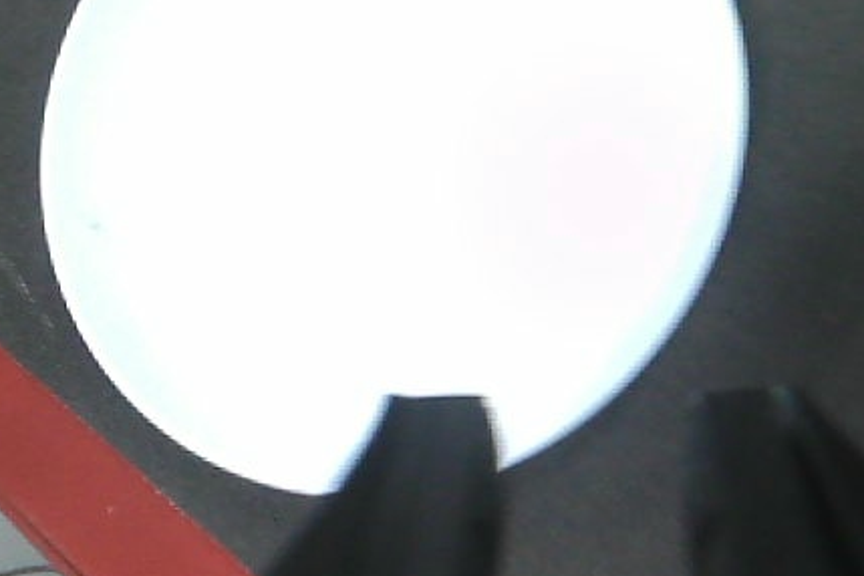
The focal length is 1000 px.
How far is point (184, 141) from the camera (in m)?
0.272
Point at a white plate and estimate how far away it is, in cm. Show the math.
Pixel: (393, 127)
Edges: (41, 181), (744, 75)
Span in the image = √((744 - 41)² + (181 - 75)²) = 711 px
True span ≈ 18.9 cm
Depth = focal length × true span / span in the image = 1000 × 18.9 / 711 = 26.6 cm
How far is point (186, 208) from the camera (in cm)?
26.7
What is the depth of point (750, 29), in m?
0.254
